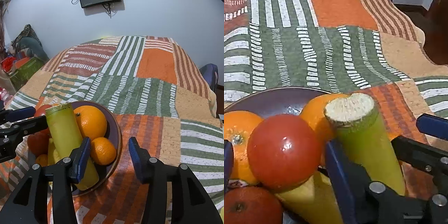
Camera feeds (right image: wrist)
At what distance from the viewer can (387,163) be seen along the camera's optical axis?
0.467 ft

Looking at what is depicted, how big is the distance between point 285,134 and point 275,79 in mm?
140

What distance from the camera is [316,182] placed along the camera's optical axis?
0.505ft

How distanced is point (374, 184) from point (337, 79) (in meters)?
0.212

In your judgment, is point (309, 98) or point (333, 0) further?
point (333, 0)

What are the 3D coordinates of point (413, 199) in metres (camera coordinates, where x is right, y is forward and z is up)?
(0.033, 0.081, -0.035)

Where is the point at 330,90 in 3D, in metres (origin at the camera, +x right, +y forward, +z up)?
(-0.006, 0.270, 0.027)

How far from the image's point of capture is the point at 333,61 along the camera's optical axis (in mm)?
293

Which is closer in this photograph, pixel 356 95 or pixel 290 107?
pixel 356 95

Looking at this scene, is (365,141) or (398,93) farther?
(398,93)

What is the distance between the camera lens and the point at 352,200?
79 mm

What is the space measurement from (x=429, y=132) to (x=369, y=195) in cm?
13.7

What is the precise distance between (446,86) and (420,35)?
170mm

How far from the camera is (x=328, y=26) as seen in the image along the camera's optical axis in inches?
12.50

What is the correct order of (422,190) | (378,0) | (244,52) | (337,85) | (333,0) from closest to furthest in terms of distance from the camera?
(422,190), (244,52), (337,85), (333,0), (378,0)

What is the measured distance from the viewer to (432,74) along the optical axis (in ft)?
1.077

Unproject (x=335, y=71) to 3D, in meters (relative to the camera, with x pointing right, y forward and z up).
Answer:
(-0.001, 0.289, 0.053)

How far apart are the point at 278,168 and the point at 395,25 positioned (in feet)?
1.225

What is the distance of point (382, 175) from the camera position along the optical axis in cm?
14.2

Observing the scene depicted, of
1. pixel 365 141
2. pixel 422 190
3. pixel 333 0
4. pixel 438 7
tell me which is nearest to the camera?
pixel 365 141

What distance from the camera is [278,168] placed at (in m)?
0.123

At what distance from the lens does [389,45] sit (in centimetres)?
37.2

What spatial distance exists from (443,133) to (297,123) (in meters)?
0.135
